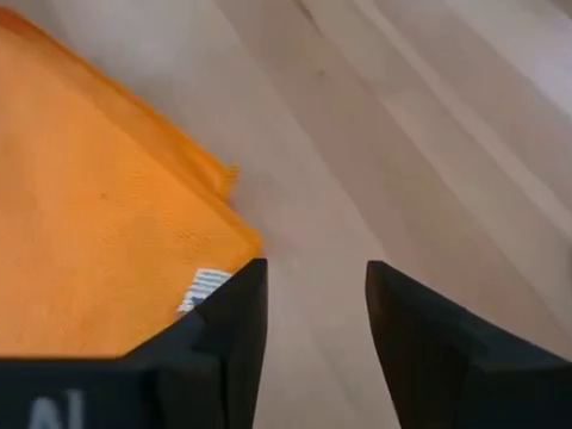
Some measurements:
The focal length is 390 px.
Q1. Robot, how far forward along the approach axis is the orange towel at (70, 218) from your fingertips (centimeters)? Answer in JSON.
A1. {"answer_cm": 7.4}

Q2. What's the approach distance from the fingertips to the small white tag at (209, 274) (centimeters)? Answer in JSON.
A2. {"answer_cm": 5.4}

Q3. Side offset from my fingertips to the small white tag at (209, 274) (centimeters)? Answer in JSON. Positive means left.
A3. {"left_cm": 4.6}

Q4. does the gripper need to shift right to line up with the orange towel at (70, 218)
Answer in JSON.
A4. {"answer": false}

